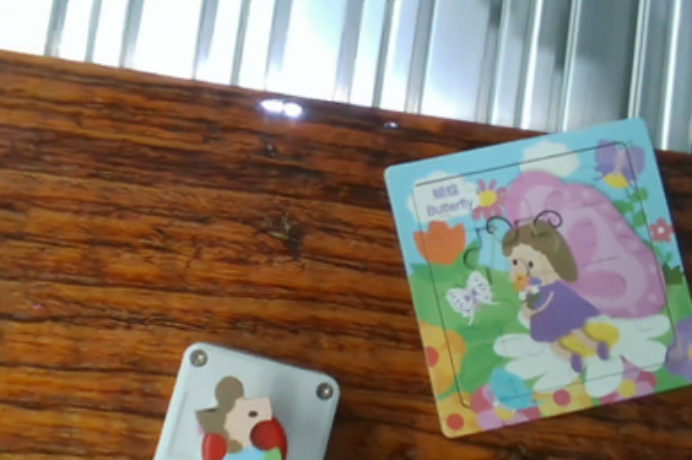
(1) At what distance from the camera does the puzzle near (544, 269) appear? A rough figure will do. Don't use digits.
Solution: forty-three centimetres
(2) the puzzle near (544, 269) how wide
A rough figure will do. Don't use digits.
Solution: fifteen centimetres
